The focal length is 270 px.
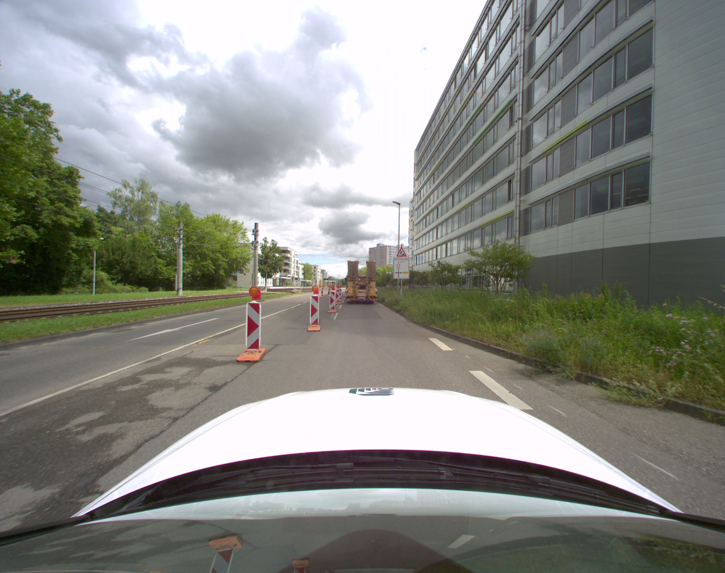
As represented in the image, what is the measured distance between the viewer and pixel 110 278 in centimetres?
3902

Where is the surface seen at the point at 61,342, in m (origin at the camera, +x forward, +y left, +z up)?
(7.23, 8.14, -1.50)

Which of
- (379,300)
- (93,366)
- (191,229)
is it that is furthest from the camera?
(191,229)

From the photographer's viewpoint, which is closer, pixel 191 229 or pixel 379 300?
pixel 379 300

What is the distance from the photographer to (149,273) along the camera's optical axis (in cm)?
4183

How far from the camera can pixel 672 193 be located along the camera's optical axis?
1258 centimetres

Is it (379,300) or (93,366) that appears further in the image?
(379,300)

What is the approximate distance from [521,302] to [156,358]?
9.28 meters

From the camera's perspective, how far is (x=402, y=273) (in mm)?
20778

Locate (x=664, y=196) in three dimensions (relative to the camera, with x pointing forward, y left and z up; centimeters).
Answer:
(1280, -1403, 410)

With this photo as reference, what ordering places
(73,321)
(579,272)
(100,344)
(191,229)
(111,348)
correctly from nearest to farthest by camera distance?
(111,348), (100,344), (73,321), (579,272), (191,229)

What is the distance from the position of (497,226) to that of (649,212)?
1397 centimetres

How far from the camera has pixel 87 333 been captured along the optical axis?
8.27 m

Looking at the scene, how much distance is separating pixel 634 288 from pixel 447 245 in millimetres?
26365

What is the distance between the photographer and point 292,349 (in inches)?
252

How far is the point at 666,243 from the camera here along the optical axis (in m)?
12.7

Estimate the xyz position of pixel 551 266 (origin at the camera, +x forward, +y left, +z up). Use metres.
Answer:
(19.00, -12.85, 1.26)

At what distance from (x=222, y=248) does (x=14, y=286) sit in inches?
1284

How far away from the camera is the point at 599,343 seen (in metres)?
4.76

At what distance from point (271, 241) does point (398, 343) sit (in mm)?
74125

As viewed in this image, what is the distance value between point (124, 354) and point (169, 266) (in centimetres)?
4748

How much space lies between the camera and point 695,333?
13.1 ft

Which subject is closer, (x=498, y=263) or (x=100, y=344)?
(x=100, y=344)
